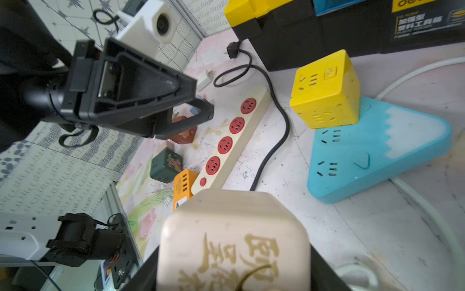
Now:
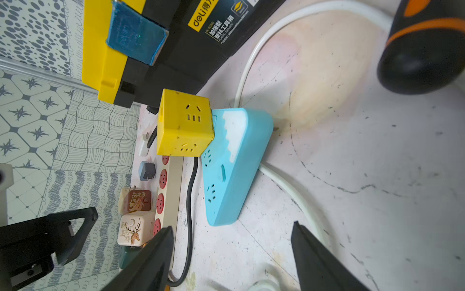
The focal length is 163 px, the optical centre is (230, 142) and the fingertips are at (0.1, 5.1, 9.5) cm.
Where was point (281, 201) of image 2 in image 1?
[405, 213]
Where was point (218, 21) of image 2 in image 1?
[422, 15]
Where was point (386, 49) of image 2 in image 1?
out of view
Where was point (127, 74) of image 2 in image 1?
[283, 9]
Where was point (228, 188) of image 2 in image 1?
[364, 177]
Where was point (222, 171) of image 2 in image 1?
[367, 158]
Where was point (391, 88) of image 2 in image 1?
out of view
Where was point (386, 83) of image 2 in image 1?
out of view
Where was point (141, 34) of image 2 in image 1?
out of view
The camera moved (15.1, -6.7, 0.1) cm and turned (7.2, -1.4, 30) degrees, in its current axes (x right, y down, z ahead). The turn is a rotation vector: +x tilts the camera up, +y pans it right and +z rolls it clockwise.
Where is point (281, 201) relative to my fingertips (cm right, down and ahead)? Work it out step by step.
Match in image 1: (405, 213)
Lens distortion: small
Corrected for the turn = (405, 213) rotated by (-7.2, 1.4, -30) degrees = (437, 133)
Parallax in x = 437 - 281 = 156 px
Pixels from centre = 437 - 230 = 207 px
Depth = (focal length * move right - pixels from centre * move ahead) / parallax = (163 * 15.1 - 207 * 0.1) / 156 = (2461.3 - 20.7) / 156 = 2440.6 / 156 = 15.6 cm
Right of the camera ~ 4.9 cm
Down from the camera ~ 5.3 cm
From the fingertips = (right, down, depth) - fingertips = (4.9, 5.3, 15.6) - (0.1, 5.1, 9.5) = (4.8, 0.2, 6.1) cm
Between the fingers? no
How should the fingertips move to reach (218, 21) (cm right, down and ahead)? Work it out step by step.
Match in image 1: (422, 15)
Lens distortion: small
Corrected for the turn = (422, 15) rotated by (-7.2, 1.4, -30) degrees = (332, -28)
Parallax in x = 332 - 218 = 114 px
Pixels from centre = 332 - 230 = 102 px
Depth = (focal length * move right - pixels from centre * move ahead) / parallax = (163 * 15.1 - 102 * 0.1) / 114 = (2461.3 - 10.2) / 114 = 2451.1 / 114 = 21.5 cm
Right of the camera ~ -1.5 cm
Down from the camera ~ -14.8 cm
From the fingertips = (right, down, depth) - fingertips = (-1.5, -14.8, 21.5) - (0.1, 5.1, 9.5) = (-1.6, -19.9, 12.0) cm
Between the fingers? no
